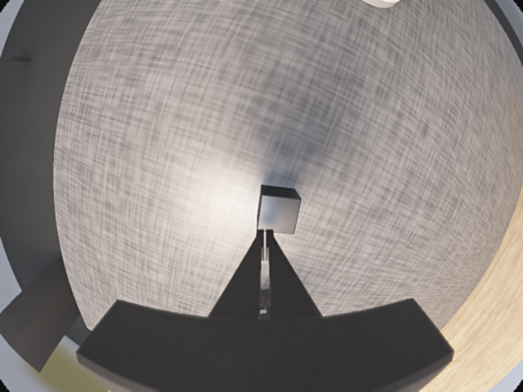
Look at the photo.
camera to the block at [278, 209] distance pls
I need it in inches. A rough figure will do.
It's 7 in away.
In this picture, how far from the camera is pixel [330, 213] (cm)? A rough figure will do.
Its depth is about 22 cm.
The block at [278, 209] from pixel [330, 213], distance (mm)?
That's roughly 76 mm.
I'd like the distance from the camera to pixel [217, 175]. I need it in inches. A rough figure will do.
8 in from the camera.
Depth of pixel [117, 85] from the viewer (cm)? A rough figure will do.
16 cm.
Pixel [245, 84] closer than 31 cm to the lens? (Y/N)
Y
